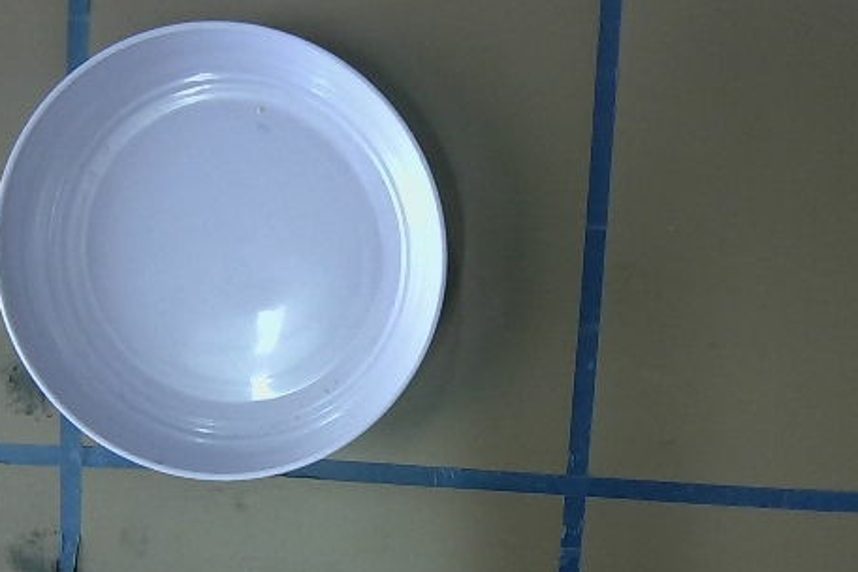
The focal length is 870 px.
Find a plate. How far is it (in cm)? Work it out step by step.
Pixel: (221, 251)
Edge pixels: (219, 21), (219, 478)
Span in pixels = 478 - 21 = 457 px
Actual span: about 20.1 cm
Depth = focal length * actual span / span in pixels = 870 * 20.1 / 457 = 38.3 cm
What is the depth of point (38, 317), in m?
0.40
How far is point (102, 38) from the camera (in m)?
0.40
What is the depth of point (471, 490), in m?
0.42
